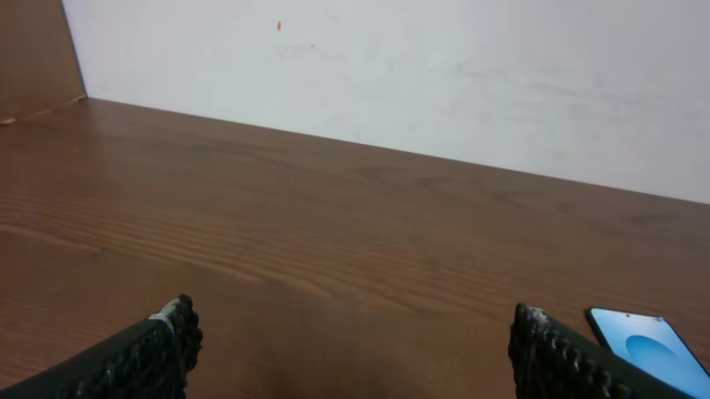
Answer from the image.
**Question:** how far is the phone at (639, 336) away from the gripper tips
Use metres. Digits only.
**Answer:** 0.346

